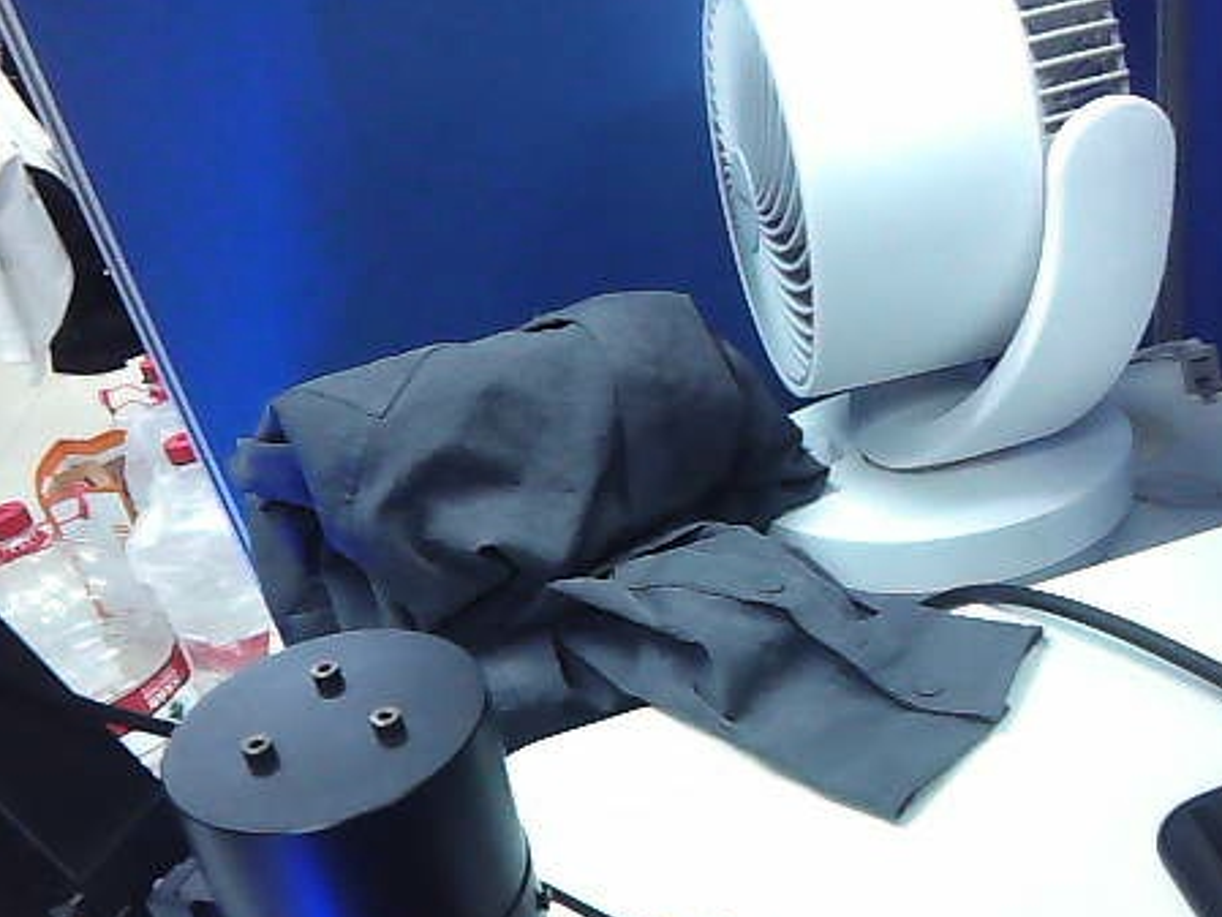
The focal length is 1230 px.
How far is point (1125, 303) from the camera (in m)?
0.51
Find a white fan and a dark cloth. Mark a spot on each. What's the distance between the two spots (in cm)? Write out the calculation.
White fan: pixel (948, 180), depth ≈ 48.3 cm
Dark cloth: pixel (548, 496), depth ≈ 52.6 cm
Difference across the image ≈ 19.7 cm
Depth difference = 52.6 - 48.3 = 4.3 cm
Straight-line distance = √(difference across the image² + depth difference²) = √(19.7² + 4.3²) = 20.2 cm
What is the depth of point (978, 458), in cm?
61.0
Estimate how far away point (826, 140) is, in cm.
47.8
